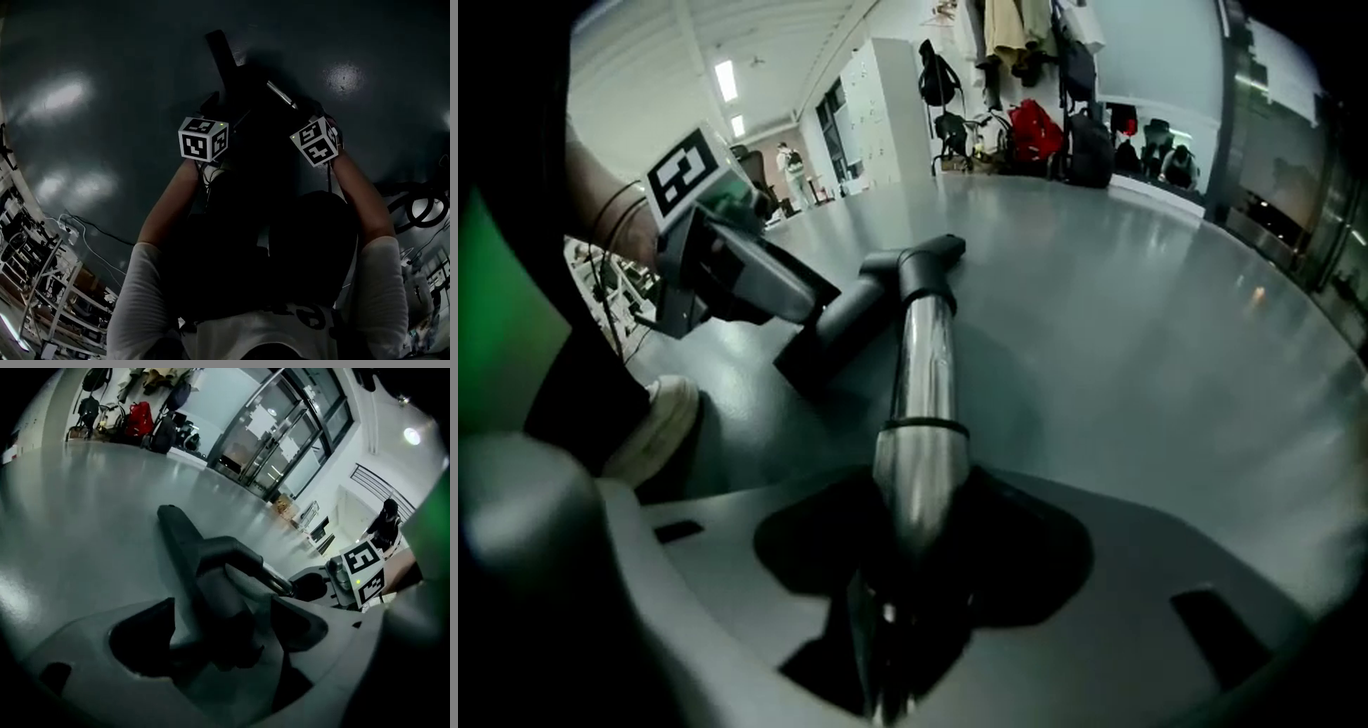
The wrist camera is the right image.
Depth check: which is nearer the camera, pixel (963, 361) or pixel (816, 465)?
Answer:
Pixel (816, 465).
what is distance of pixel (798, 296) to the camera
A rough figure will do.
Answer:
Approximately 14 centimeters.
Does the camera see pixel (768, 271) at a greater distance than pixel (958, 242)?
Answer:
No.
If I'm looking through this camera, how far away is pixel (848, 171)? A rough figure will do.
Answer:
Approximately 387 centimeters.
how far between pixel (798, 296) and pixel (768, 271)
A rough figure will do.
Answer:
Approximately 3 centimeters.
